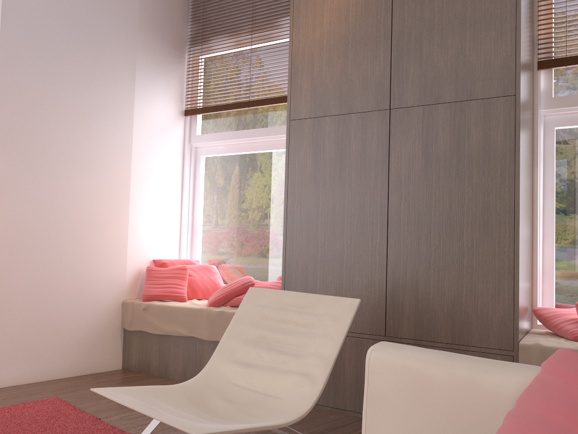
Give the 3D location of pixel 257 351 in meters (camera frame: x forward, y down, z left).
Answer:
(2.45, 0.62, 0.15)

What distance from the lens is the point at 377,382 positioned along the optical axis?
1.18m

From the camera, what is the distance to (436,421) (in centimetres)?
107

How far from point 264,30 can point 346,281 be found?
7.56 ft

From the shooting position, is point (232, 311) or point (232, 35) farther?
point (232, 35)

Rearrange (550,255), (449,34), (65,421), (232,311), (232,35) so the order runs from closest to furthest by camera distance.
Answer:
1. (65,421)
2. (449,34)
3. (550,255)
4. (232,311)
5. (232,35)

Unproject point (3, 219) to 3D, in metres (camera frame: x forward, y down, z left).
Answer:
(3.48, 0.02, 1.87)

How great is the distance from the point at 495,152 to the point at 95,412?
264cm

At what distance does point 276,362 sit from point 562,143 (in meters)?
2.27

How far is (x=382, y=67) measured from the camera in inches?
125

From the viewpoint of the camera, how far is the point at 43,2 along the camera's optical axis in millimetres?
3704

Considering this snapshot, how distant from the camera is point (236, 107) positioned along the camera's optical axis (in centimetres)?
441

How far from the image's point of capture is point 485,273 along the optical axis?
2803 millimetres

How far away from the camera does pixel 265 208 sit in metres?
4.38

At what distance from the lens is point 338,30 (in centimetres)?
334

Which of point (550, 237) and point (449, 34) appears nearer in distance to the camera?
point (449, 34)

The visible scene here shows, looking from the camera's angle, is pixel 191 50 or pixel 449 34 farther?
pixel 191 50

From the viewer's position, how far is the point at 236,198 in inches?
179

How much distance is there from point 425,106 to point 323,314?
4.60 feet

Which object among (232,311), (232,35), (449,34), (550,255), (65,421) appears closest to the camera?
(65,421)

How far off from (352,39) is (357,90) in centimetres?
32

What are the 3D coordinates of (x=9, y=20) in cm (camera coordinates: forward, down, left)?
(353, -131, 186)

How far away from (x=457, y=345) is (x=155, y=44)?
3310 mm
